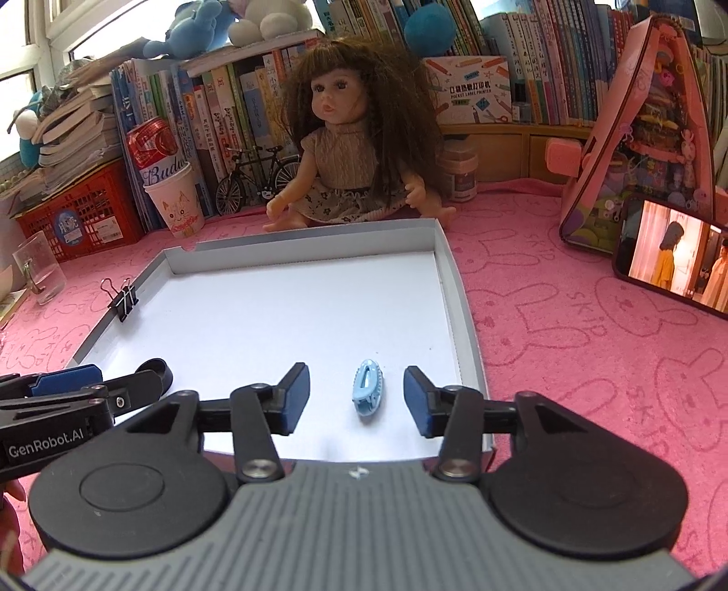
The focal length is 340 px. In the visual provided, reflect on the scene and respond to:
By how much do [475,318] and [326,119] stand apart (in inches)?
10.46

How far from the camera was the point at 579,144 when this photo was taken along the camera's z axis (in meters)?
0.283

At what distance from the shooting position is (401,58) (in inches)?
12.13

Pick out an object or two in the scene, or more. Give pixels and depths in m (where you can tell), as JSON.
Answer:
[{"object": "light blue hair clip", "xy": [368, 392], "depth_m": 0.184}, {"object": "shallow white box lid", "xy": [450, 291]}, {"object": "phone", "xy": [673, 259]}, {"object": "pink toy house", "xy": [637, 136]}, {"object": "black binder clip", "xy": [123, 300], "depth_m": 0.267}]

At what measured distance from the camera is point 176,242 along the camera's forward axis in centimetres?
44.7

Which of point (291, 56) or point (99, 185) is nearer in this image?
point (291, 56)

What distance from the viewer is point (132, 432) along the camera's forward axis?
0.204 feet

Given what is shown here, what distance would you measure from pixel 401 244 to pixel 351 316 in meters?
0.097

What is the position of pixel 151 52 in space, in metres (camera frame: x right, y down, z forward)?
(-0.341, -0.388, 0.371)

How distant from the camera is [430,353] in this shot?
0.713 ft

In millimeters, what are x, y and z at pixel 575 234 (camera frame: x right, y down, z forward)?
(213, -55, 285)

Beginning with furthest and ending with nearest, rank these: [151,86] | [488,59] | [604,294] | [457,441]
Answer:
[151,86], [488,59], [604,294], [457,441]

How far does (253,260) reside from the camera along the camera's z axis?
1.100ft

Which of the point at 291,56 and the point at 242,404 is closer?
the point at 242,404

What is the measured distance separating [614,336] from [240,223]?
1.498 feet

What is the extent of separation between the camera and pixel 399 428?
17.6 cm

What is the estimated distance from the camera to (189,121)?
433 mm

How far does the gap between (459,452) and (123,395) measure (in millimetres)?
162
